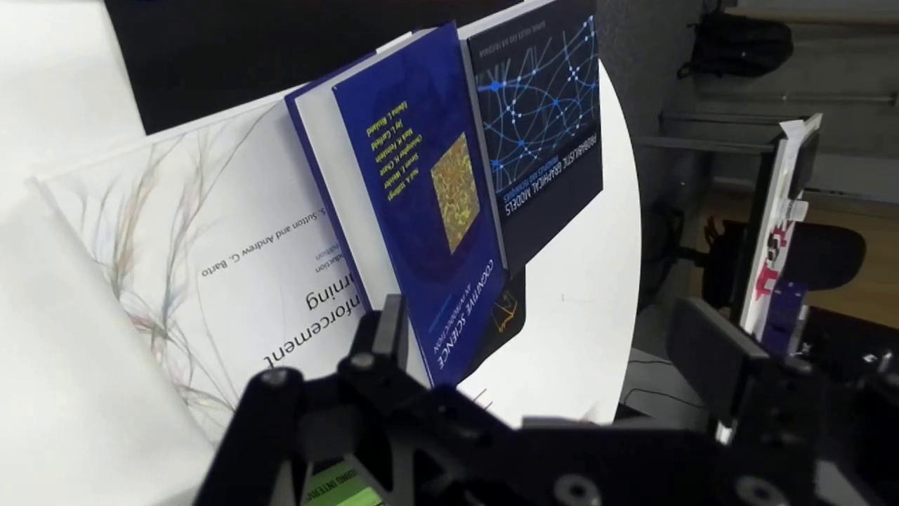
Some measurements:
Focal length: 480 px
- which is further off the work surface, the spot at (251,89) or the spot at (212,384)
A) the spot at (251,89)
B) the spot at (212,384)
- B)
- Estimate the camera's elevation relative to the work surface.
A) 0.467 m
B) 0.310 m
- B)
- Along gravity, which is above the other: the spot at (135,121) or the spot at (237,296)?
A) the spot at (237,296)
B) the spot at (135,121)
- A)
